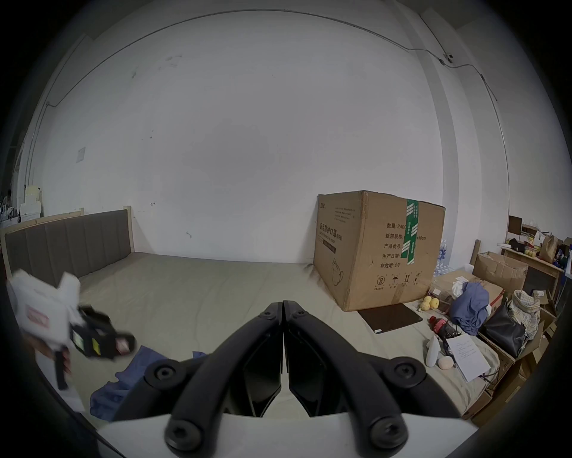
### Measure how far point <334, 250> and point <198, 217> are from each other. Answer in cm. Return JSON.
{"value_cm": 92.8}

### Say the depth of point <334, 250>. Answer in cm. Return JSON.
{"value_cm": 83.2}

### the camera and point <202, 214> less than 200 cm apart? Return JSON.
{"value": true}

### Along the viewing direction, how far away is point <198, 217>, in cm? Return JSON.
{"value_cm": 110.1}

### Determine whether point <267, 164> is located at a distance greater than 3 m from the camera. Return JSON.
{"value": false}

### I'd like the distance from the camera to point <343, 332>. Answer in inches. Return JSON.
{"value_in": 20.0}

